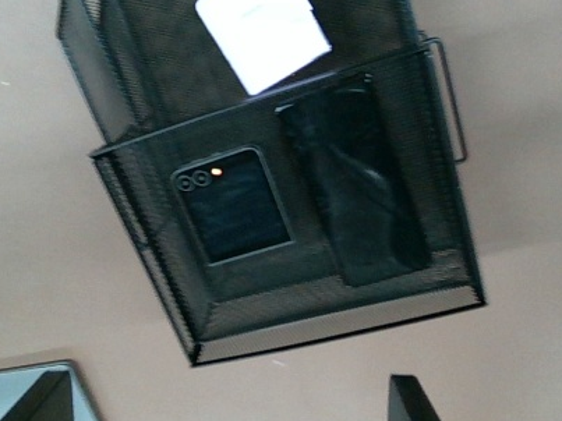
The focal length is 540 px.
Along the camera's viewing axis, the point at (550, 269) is 55.0 cm out.
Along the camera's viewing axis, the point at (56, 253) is 60.6 cm out.
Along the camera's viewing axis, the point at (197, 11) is 48.5 cm out.
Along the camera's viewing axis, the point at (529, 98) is 48.7 cm out.
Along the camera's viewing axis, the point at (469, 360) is 60.3 cm out.
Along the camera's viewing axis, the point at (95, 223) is 58.5 cm out.
